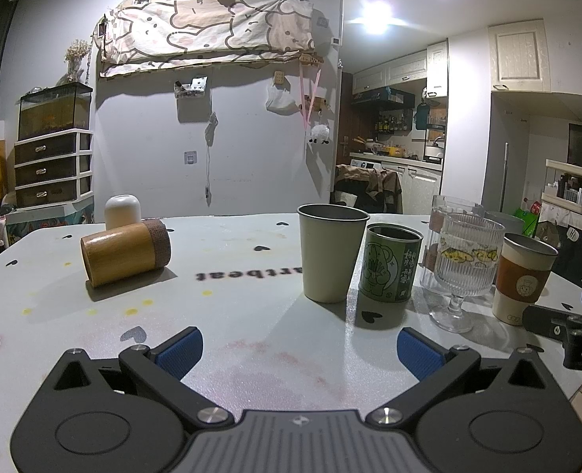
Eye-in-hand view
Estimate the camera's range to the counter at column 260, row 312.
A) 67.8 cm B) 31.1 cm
B
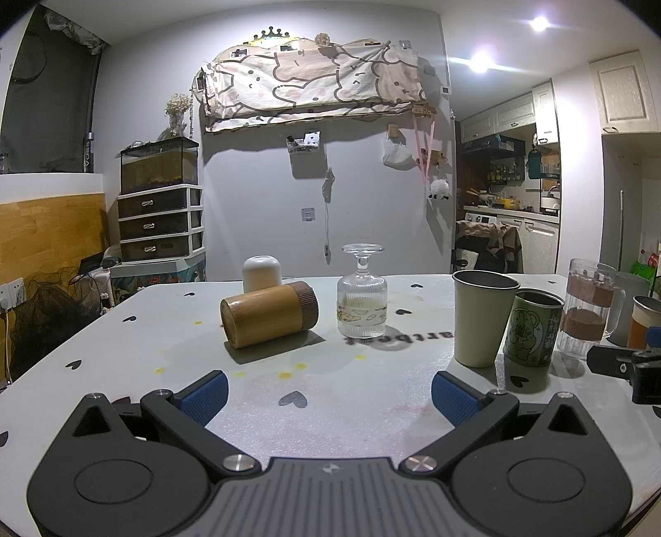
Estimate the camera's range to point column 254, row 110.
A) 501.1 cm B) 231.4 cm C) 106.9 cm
C
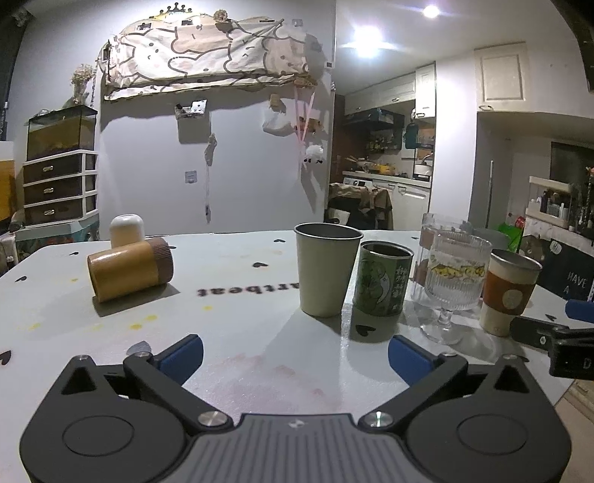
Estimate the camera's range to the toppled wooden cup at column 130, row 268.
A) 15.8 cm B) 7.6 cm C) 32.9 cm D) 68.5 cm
C
